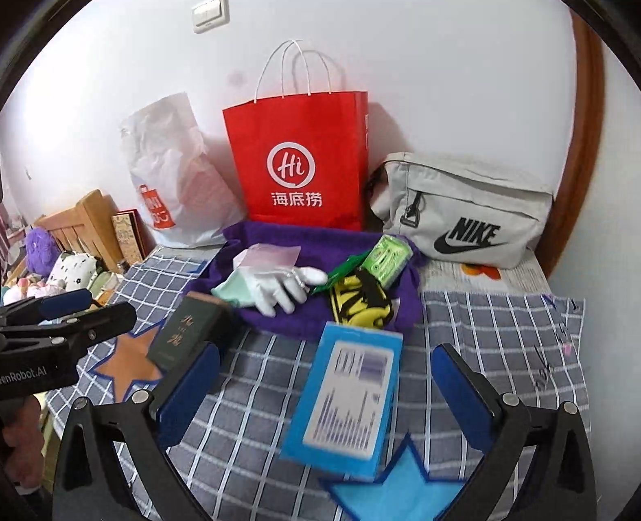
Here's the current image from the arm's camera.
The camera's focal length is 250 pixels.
**Question:** From the red paper bag at pixel (300, 162), how far is the dark green box at pixel (184, 335) in mm? Format: JSON
**Answer:** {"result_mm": 314}

**Question:** From the white Miniso plastic bag at pixel (170, 174), how far is the grey Nike pouch at pixel (463, 207) in mm? Format: JSON
**Answer:** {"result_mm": 501}

**Question:** From the white glove at pixel (280, 288), how far is the yellow-black sock at pixel (362, 305) in mm? Format: JSON
**Answer:** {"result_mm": 116}

